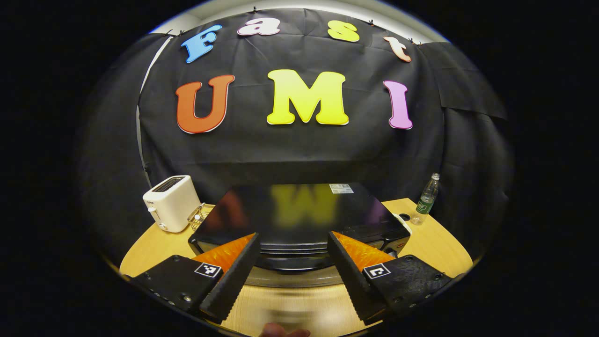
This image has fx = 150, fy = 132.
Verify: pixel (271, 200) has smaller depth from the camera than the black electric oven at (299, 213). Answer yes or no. No
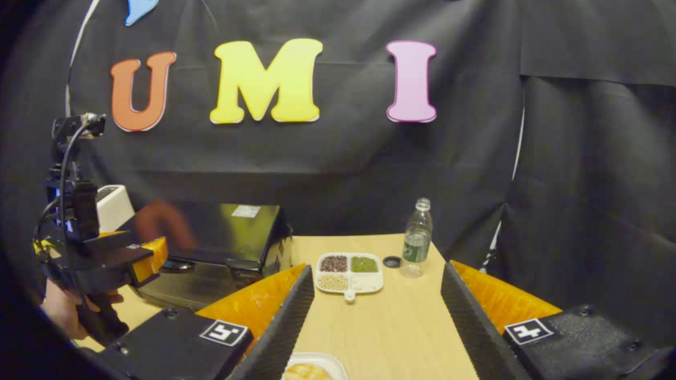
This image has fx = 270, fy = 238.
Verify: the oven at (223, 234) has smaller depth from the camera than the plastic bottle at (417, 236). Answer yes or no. Yes
